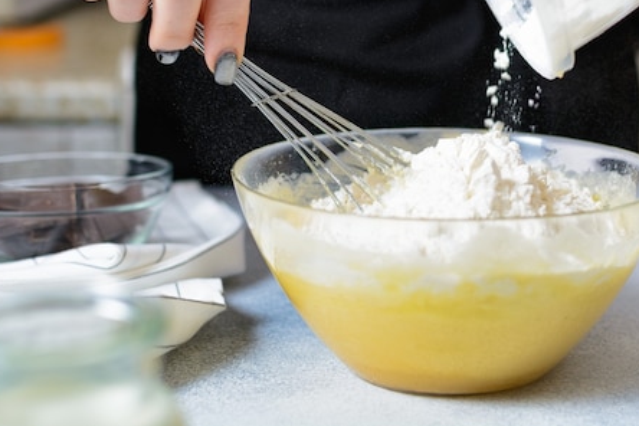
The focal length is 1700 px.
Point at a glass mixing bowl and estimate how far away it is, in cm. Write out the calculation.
Position in the image: (452, 271)
Edge pixels: (275, 275), (633, 266)
Size in the image = sqrt((633 - 275)**2 + (275 - 266)**2) = 358 px
Physical size ~ 17.3 cm
Distance = focal length * physical size / size in the image = 1700 * 17.3 / 358 = 82.2 cm
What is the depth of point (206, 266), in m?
0.956
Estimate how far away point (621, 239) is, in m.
0.828
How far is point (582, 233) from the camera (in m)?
0.810
